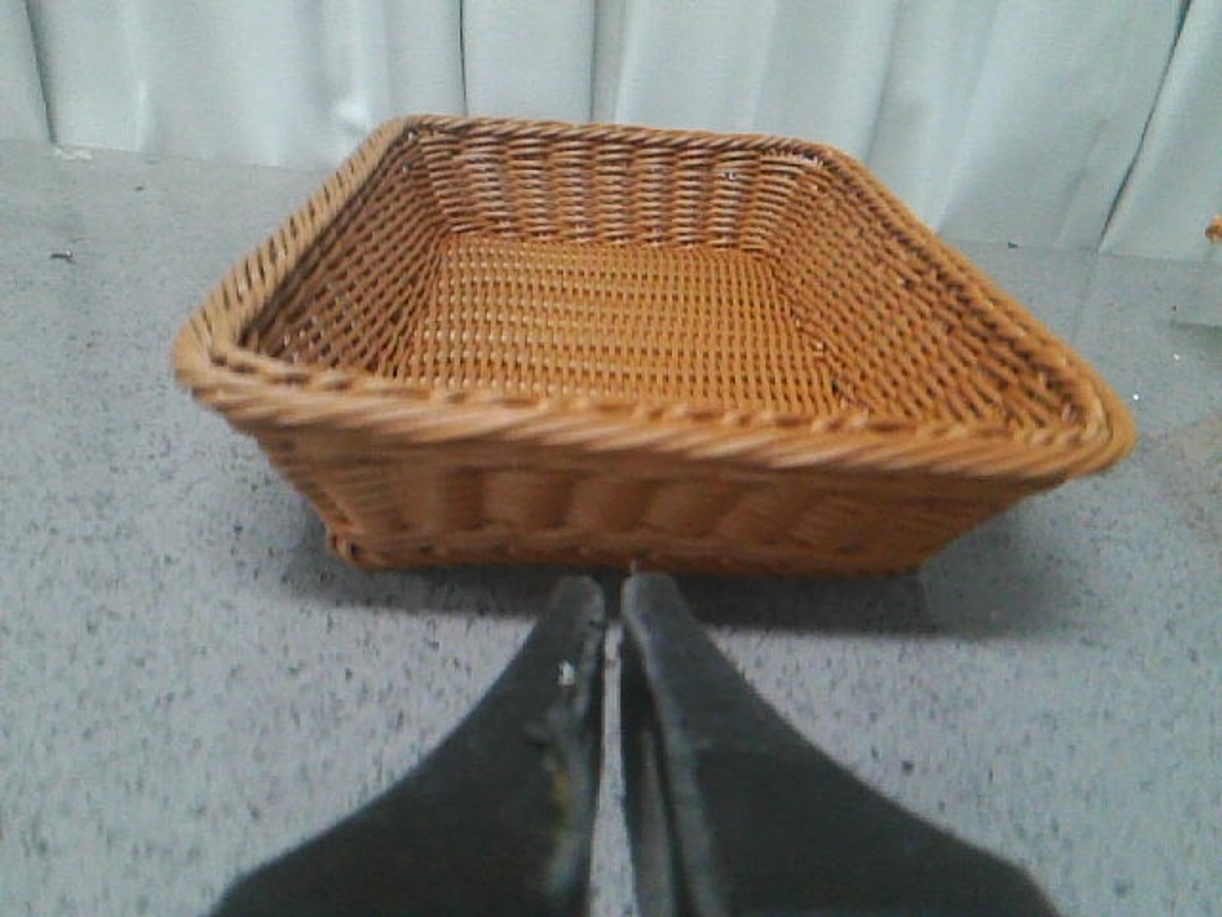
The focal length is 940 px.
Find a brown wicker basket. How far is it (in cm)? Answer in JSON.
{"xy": [650, 409], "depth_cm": 21.7}
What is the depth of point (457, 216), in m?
0.496
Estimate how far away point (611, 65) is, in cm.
59.8
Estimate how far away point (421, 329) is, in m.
0.383
